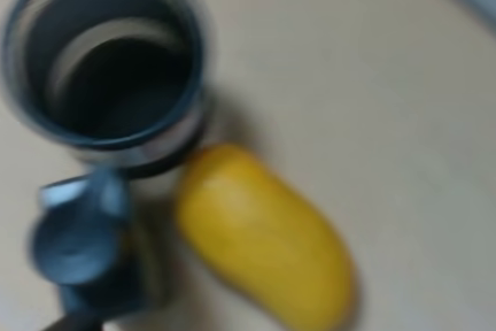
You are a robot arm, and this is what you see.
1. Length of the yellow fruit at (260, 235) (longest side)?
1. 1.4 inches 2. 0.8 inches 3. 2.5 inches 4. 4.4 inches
4. 4.4 inches
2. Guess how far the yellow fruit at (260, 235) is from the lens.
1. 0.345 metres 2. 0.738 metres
1. 0.345 metres
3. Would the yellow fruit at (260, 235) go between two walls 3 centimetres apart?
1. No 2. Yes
1. No
